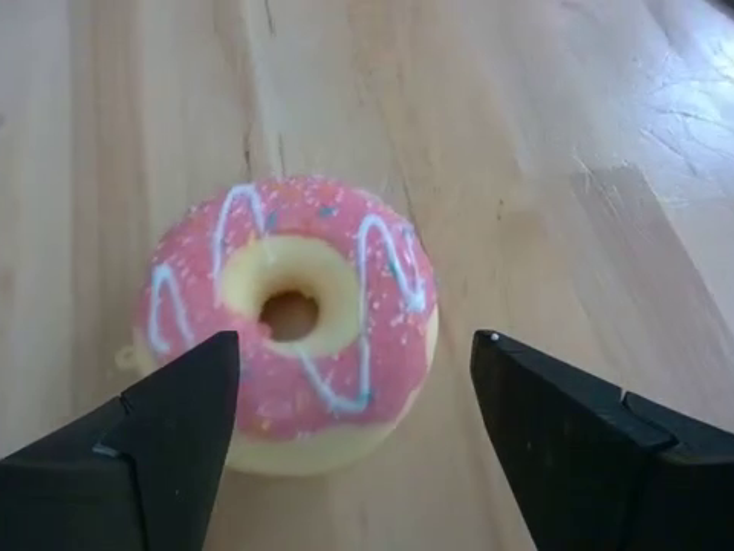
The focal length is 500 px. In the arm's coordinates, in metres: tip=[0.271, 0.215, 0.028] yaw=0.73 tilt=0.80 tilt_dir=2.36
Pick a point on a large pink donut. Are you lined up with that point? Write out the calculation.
Large pink donut: pixel (289, 312)
Where the gripper would land if lowered vertically: (366, 369)
Error right in the picture ≈ -0.020 m
Error up in the picture ≈ 0.021 m
Picture right, in the arm's axes = (cos(yaw), sin(yaw)) = (cos(0.73), sin(0.73)) = (0.745, 0.667)
Picture up, in the arm's axes = (-sin(yaw), cos(yaw)) = (-0.667, 0.745)
Move = error right × picture right + error up × picture up = -0.020 × (0.745, 0.667) + 0.021 × (-0.667, 0.745) = (-0.029, 0.002) m
Goal = tip + move = (0.271, 0.215) + (-0.029, 0.002) = (0.242, 0.217) m
Length of the move = √((-0.029)² + 0.002²) = 0.029 m
Lined up (within 0.02 m)? 0.029 ≥ 0.02, so no
